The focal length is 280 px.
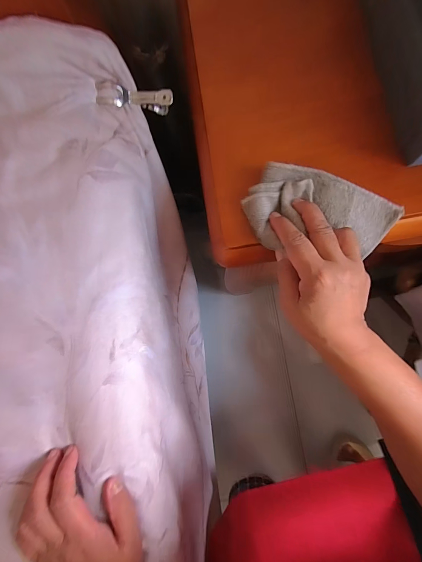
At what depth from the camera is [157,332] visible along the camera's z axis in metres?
0.343

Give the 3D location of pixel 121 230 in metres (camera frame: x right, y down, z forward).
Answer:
(-0.094, -0.053, 0.298)

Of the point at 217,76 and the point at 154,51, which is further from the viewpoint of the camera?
the point at 154,51

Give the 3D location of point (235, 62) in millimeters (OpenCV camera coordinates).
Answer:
(29, -255, 330)

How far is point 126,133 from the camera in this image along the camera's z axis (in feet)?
1.027

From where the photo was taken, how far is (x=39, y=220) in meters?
0.285

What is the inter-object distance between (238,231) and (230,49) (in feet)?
0.722

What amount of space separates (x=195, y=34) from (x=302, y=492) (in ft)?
2.029

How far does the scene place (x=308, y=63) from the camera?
31.9 cm

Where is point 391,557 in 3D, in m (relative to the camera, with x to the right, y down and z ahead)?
(0.216, 0.332, 0.339)

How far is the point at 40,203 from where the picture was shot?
0.938 ft

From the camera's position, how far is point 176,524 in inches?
11.20

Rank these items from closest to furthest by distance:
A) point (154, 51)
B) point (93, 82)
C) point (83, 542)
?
point (83, 542), point (93, 82), point (154, 51)

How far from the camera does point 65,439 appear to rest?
26.4 centimetres

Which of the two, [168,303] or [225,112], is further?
[168,303]

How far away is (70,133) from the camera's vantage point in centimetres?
29.5

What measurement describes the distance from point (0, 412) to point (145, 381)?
13.8 centimetres

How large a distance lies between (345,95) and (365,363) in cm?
27.4

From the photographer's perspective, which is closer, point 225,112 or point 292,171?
point 292,171

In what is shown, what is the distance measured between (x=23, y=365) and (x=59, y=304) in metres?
0.067

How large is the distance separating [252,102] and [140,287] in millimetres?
245

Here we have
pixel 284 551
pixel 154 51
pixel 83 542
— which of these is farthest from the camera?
pixel 154 51

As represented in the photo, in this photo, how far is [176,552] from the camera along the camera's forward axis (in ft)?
0.908
